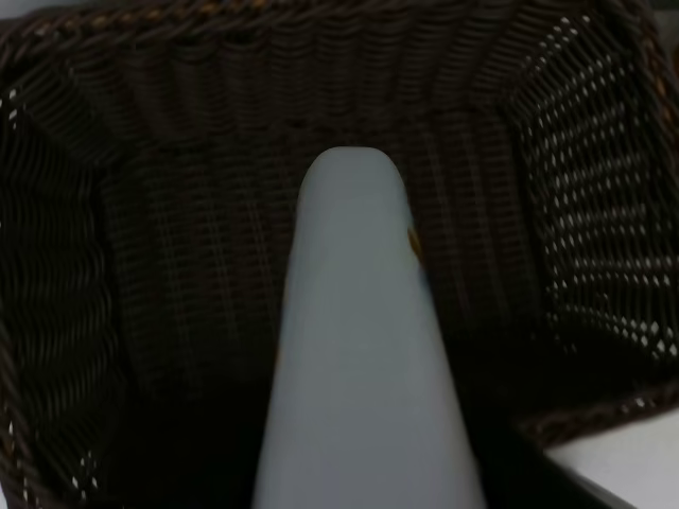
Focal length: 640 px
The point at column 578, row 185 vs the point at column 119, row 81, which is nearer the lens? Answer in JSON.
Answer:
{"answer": "point at column 119, row 81"}
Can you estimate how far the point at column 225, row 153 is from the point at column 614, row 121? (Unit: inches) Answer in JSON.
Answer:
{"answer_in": 7.6}
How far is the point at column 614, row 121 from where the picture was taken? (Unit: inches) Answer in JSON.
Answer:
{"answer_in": 12.2}
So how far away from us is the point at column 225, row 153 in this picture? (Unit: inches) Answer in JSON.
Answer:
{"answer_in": 13.2}
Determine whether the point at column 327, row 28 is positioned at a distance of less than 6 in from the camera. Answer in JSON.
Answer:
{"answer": false}
